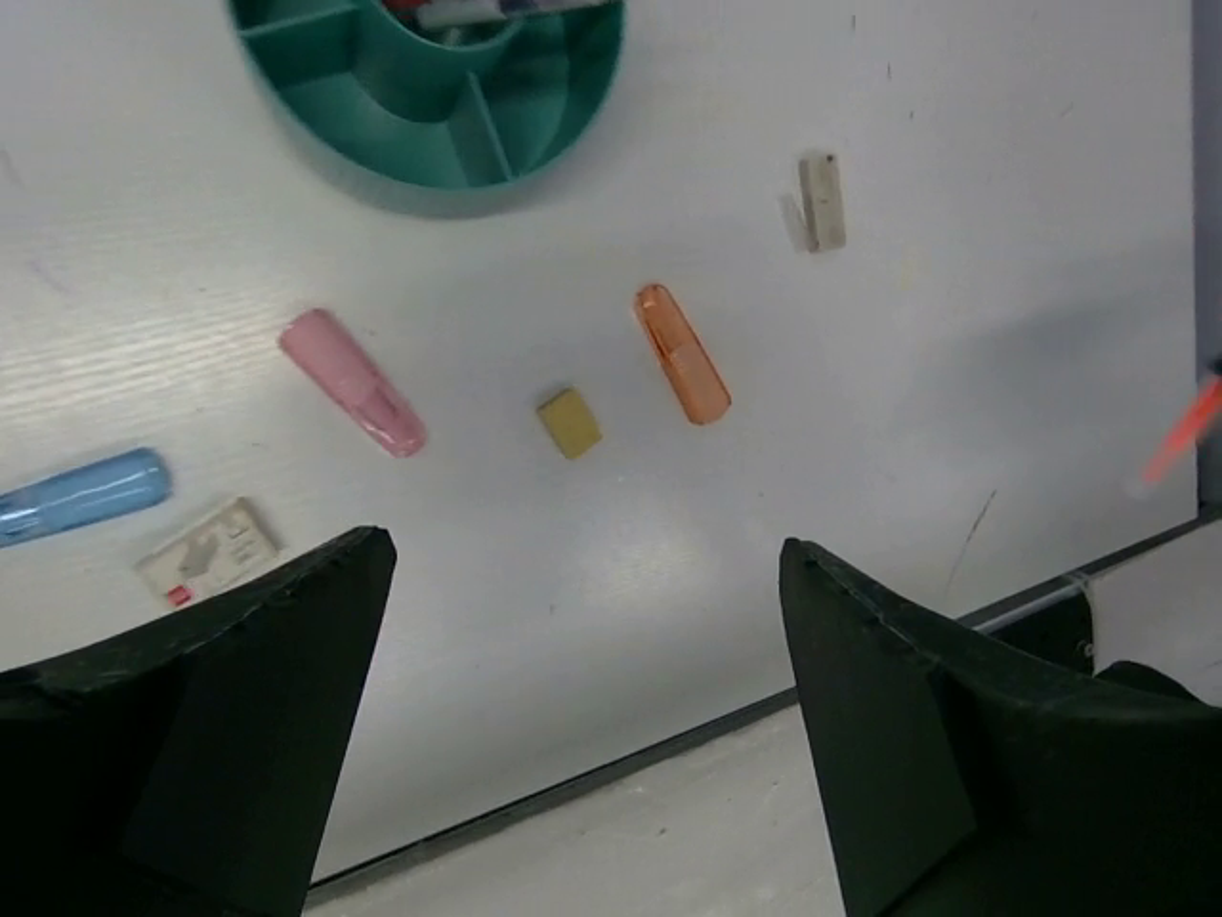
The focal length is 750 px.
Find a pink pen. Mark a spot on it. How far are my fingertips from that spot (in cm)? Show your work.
Where the fingertips would meet: pixel (580, 549), depth ≈ 14.9 cm
Pink pen: pixel (316, 342), depth ≈ 35.5 cm
Ahead = object depth - fingertip depth = 35.5 - 14.9 = 20.6 cm
Right of the fingertips ≈ -13.4 cm
Down from the fingertips ≈ -7.5 cm
Distance = sqrt(ahead^2 + right^2 + down^2) = sqrt(20.6^2 + (-13.4)^2 + (-7.5)^2) = 25.7 cm
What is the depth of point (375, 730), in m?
0.406
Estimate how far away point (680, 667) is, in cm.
46.7
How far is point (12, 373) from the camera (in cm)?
32.5
